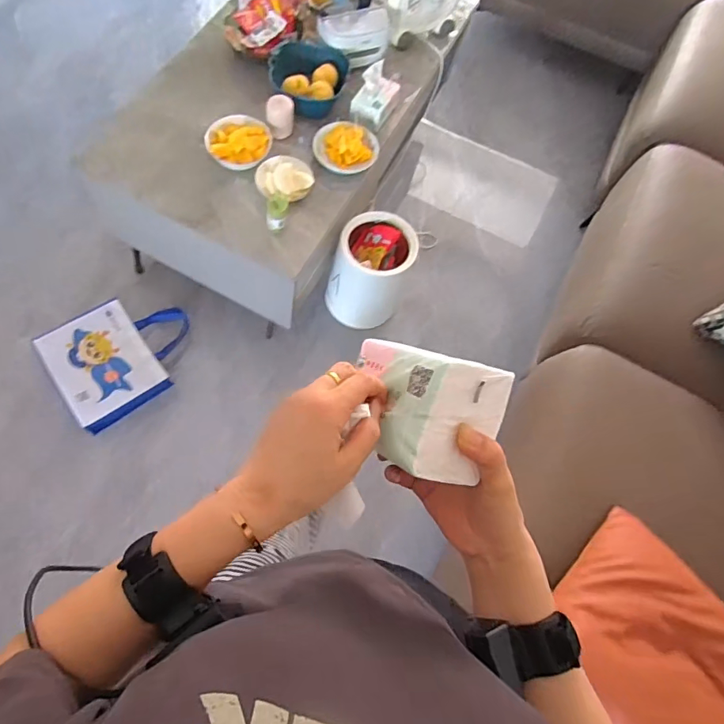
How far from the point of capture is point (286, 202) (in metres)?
1.146

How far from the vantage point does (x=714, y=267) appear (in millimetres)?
1181

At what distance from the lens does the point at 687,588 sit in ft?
2.843

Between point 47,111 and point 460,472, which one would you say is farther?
point 47,111

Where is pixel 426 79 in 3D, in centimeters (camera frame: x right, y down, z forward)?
(17.6, -87.6, 153.2)

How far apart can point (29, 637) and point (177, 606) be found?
98 millimetres

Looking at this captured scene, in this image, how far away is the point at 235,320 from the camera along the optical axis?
152.7 centimetres

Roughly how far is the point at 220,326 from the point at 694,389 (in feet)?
4.338

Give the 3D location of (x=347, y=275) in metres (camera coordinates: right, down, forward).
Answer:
(-0.062, -0.266, 1.463)

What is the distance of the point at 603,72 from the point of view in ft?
6.300

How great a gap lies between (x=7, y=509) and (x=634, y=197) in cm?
201.2

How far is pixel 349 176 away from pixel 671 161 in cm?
84.4

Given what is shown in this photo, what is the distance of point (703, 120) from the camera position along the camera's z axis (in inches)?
59.74

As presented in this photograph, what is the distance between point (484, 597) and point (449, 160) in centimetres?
187.7

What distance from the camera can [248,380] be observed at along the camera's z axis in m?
1.509

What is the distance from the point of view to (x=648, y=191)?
1371mm

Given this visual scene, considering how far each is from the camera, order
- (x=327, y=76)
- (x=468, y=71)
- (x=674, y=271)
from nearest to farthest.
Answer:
(x=674, y=271), (x=327, y=76), (x=468, y=71)

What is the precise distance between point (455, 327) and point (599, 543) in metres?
0.982

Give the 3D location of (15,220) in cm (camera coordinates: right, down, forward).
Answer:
(-147.3, -60.0, 177.0)

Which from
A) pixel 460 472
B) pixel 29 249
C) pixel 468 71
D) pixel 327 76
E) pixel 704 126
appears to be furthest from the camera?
pixel 468 71

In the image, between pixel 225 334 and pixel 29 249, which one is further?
pixel 29 249

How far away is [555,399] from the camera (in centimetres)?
121.1

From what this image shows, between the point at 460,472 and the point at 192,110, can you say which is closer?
the point at 460,472
